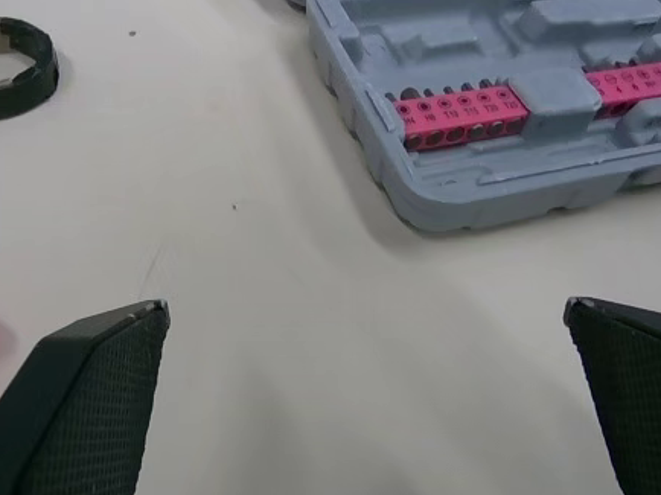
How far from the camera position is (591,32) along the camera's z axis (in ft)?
0.83

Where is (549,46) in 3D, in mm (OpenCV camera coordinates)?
(88, -81, 246)

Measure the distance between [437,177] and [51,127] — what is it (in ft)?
0.42

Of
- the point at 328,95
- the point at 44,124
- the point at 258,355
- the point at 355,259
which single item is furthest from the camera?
the point at 328,95

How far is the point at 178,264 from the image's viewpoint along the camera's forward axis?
169 mm

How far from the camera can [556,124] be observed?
21.1cm

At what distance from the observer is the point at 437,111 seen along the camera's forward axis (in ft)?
0.67

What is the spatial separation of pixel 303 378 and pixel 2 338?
3.03 inches

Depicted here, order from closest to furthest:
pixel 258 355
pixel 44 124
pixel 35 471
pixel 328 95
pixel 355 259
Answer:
pixel 35 471 → pixel 258 355 → pixel 355 259 → pixel 44 124 → pixel 328 95

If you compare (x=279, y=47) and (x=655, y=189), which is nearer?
(x=655, y=189)

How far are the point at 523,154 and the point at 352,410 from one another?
0.11m

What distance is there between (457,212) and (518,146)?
0.05m

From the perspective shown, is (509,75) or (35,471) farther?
(509,75)

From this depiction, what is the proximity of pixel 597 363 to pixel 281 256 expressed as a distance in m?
0.10

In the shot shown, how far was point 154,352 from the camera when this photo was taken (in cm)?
9.7

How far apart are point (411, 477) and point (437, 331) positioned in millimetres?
41

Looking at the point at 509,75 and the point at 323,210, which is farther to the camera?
the point at 509,75

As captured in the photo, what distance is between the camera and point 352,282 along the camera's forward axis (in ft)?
0.56

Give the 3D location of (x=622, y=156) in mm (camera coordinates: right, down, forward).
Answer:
(94, -29, 195)

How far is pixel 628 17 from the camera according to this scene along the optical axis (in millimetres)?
256

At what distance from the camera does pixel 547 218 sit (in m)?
0.19

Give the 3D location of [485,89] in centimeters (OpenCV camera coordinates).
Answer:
(5.5, -5.7, 21.7)

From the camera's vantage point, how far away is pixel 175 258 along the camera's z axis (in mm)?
170
